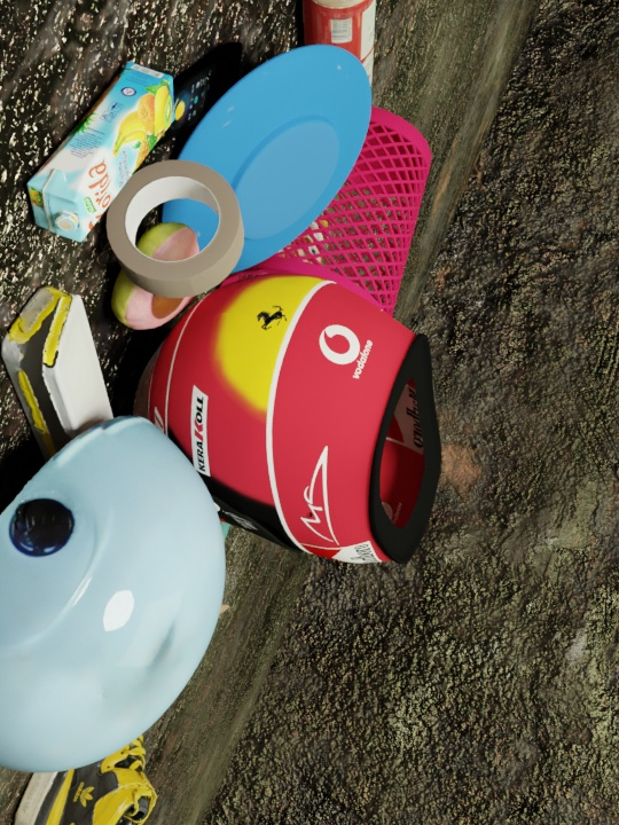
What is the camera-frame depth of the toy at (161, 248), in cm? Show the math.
Edge pixels: (189, 227), (130, 328)
True size across the view ≈ 9.1 cm
Size in pixels = √((189 - 130)² + (328 - 227)²) = 117 px
Focal length ≈ 1050 px
Depth = focal length · true size / size in pixels = 1050 · 9.1 / 117 = 81.7 cm
